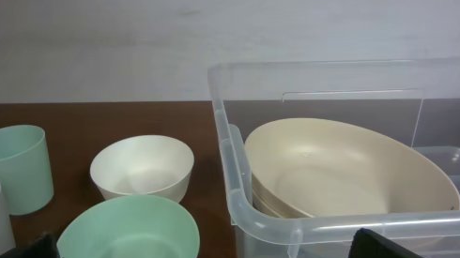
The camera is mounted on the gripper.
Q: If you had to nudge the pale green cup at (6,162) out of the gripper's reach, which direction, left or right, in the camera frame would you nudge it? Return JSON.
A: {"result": "left"}
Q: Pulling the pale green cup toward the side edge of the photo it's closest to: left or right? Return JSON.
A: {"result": "left"}
